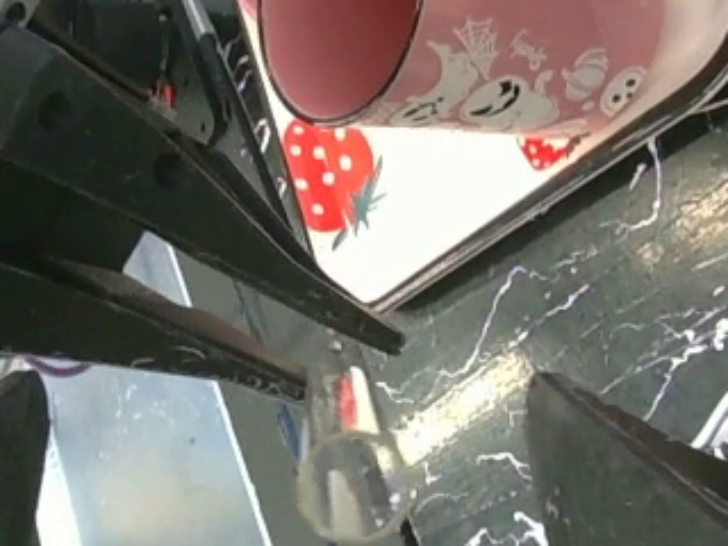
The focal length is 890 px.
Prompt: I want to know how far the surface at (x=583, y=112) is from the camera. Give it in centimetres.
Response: It's about 31.9cm away.

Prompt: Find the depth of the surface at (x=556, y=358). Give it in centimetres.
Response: The surface at (x=556, y=358) sits about 37.2cm away.

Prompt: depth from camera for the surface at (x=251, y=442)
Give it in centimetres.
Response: It's roughly 55.8cm from the lens.

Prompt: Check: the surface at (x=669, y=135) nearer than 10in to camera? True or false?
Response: False

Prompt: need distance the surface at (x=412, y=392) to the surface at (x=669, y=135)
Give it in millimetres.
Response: ~180mm

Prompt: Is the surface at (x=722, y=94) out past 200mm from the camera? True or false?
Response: True

